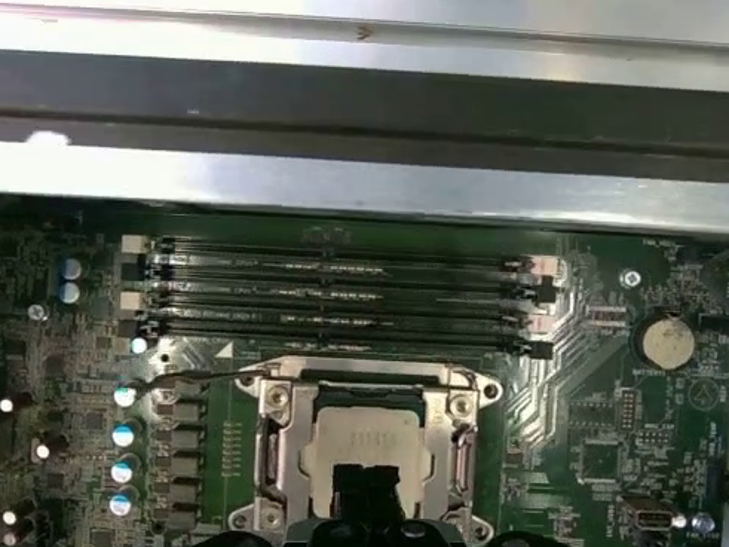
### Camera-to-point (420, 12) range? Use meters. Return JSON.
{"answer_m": 0.251}

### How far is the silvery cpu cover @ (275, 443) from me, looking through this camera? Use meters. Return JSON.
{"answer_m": 0.221}

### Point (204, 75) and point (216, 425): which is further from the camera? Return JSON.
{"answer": "point (216, 425)"}

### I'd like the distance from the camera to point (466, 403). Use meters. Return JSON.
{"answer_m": 0.226}

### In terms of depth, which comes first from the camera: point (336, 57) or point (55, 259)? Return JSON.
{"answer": "point (55, 259)"}

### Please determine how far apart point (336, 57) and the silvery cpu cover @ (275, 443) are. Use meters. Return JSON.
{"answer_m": 0.162}

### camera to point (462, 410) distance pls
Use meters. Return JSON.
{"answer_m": 0.226}

